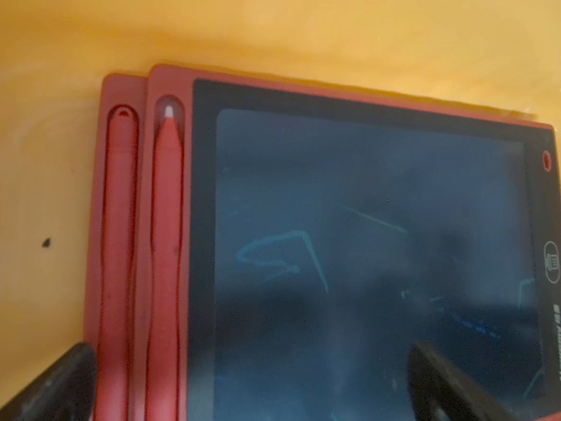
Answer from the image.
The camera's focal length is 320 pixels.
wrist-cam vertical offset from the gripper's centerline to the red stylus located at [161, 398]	0.013 m down.
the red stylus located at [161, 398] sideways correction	0.029 m to the left.
